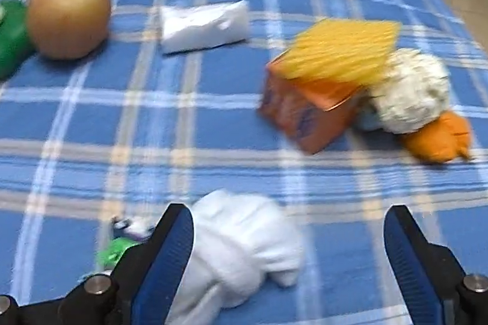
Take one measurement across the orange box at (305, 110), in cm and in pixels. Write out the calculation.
Physical size ≈ 5.8 cm
Endpoints: (263, 97), (349, 124)
Size in the image = √((349 - 263)² + (124 - 97)²) = 90 px
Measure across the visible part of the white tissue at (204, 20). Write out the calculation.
Physical size ≈ 3.3 cm
Endpoints: (203, 5), (206, 48)
Size in the image = √((206 - 203)² + (48 - 5)²) = 43 px
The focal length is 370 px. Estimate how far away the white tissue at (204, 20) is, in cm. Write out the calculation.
Distance = focal length · physical size / size in the image = 370 · 3.3 / 43 = 28.4 cm
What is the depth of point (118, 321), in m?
0.063
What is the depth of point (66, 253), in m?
0.156
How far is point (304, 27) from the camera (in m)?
0.324
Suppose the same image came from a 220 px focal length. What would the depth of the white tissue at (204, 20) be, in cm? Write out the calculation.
Distance = focal length · physical size / size in the image = 220 · 3.3 / 43 = 16.9 cm
